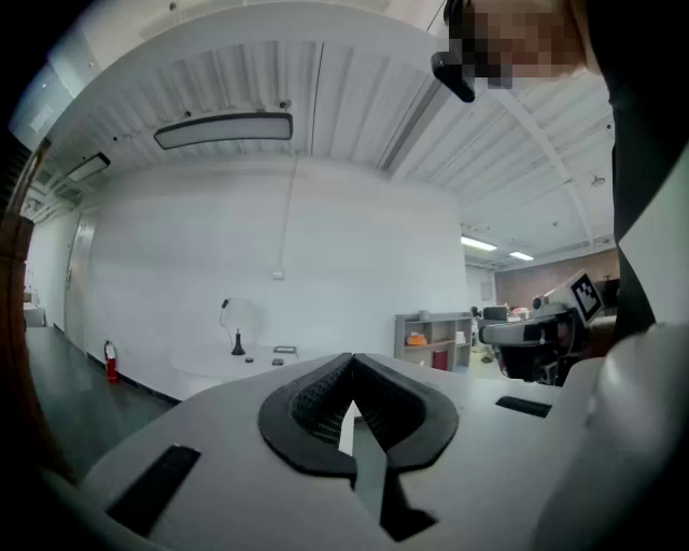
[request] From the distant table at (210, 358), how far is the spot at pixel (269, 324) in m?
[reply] 0.53
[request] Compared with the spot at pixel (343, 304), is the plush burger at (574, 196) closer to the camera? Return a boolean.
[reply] not in the image
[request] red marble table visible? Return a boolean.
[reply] false
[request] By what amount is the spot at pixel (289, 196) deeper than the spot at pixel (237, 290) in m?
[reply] 0.21
